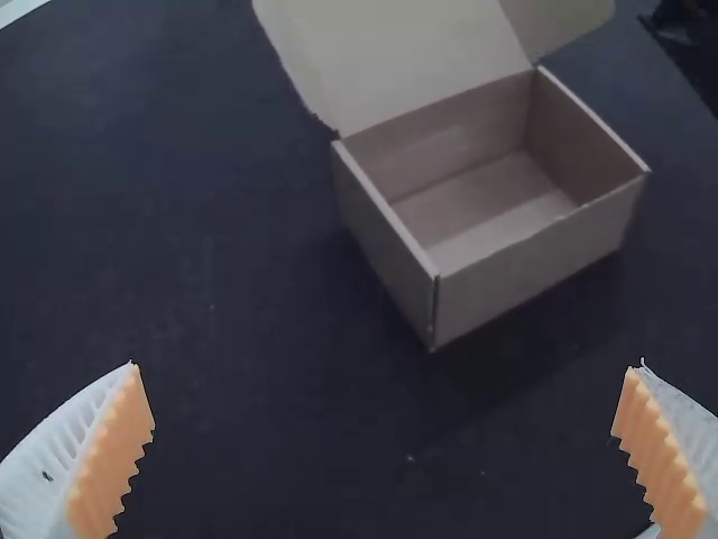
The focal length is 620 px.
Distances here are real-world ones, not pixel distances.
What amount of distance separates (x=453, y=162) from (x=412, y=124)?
6.9cm

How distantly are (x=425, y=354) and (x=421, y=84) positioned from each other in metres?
0.184

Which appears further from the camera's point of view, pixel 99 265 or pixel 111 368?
pixel 99 265

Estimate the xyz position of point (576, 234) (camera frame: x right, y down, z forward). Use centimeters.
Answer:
(12.2, -3.0, 38.4)

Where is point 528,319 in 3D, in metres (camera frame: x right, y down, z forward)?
(0.098, 0.027, 0.420)

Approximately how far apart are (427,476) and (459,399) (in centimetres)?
5.6

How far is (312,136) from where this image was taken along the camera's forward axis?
0.521 m

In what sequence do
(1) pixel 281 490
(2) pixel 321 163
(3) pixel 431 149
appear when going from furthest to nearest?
(2) pixel 321 163
(3) pixel 431 149
(1) pixel 281 490

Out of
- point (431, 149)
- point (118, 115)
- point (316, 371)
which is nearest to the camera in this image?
point (316, 371)

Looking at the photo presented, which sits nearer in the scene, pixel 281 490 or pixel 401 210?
pixel 281 490

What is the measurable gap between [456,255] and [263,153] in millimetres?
192

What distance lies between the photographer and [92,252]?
0.464 metres

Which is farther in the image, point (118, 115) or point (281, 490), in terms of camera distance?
point (118, 115)

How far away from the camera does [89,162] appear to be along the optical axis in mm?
522

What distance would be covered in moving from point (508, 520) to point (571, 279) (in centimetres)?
18.3

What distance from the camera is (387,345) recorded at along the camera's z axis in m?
0.414

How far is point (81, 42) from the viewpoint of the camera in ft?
2.128

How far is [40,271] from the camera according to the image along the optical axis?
45.6 centimetres

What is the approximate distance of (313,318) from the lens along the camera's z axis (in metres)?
0.426

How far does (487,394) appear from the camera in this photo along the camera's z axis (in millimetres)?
392

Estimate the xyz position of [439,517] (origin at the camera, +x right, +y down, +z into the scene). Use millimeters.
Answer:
(32, 143, 350)

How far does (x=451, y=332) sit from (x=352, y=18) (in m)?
0.225

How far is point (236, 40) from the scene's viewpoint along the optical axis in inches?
24.02
